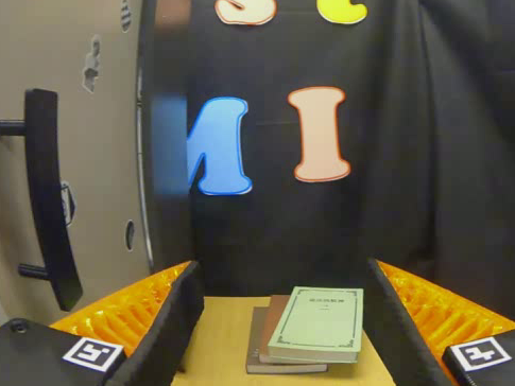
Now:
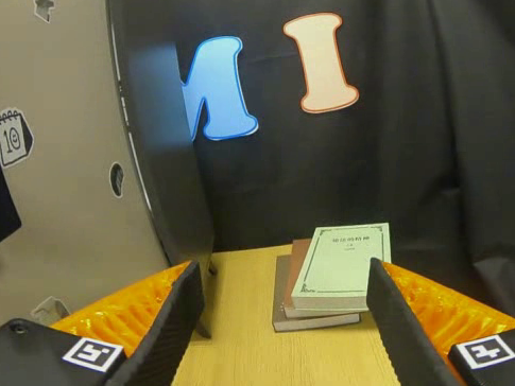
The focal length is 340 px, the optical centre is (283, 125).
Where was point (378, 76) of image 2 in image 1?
[371, 153]
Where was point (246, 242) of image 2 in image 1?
[226, 291]
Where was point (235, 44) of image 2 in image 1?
[241, 106]
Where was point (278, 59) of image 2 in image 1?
[279, 126]
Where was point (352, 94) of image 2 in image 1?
[344, 168]
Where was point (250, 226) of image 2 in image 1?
[231, 277]
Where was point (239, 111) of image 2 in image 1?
[235, 171]
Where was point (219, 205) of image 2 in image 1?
[204, 254]
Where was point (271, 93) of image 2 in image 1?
[268, 158]
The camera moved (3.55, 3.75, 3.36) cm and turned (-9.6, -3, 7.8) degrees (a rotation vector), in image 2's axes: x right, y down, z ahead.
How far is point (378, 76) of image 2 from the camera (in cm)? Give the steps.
In image 1: (371, 153)
Lens distortion: too large to triangulate
Depth by eye ≈ 85.0 cm
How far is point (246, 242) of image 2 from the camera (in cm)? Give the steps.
In image 1: (226, 291)
Lens distortion: too large to triangulate
Depth by eye ≈ 83.7 cm
